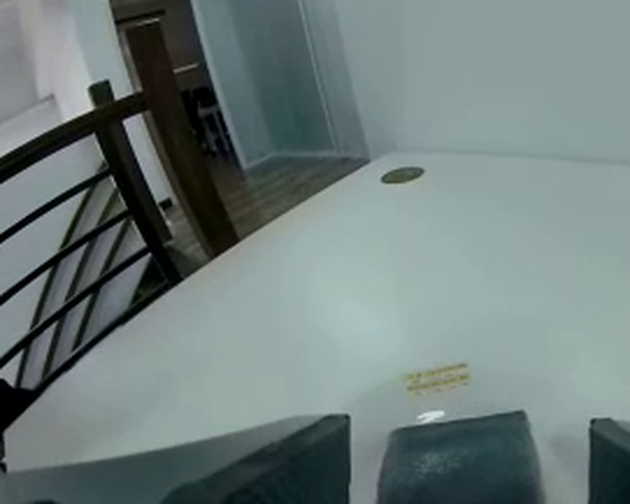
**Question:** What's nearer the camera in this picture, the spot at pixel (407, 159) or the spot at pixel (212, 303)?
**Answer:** I'd say the spot at pixel (212, 303).

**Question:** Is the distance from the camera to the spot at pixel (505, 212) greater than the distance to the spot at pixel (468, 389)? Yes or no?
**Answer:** yes

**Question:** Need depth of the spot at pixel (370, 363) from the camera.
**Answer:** Somewhere near 21.3 cm.

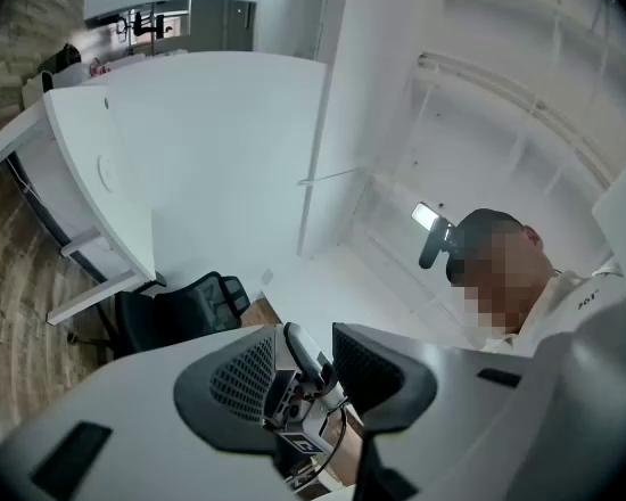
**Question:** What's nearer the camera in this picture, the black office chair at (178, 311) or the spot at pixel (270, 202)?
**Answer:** I'd say the black office chair at (178, 311).

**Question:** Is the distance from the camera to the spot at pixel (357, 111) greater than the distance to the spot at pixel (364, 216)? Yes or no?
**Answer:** no

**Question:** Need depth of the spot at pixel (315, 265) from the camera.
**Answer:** Somewhere near 271.6 cm.

